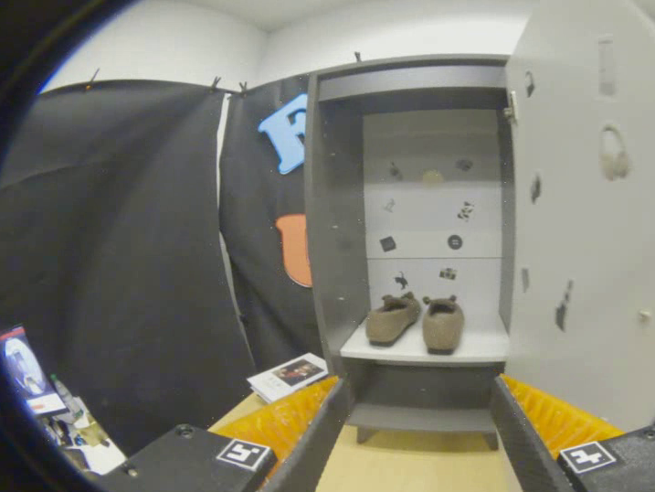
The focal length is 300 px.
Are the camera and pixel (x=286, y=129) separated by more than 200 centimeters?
no

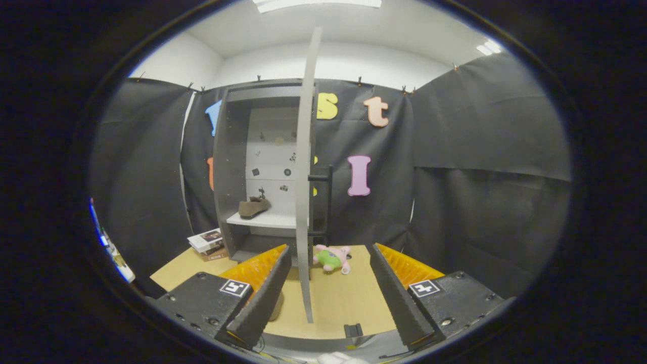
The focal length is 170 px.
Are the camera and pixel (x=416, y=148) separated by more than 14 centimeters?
yes

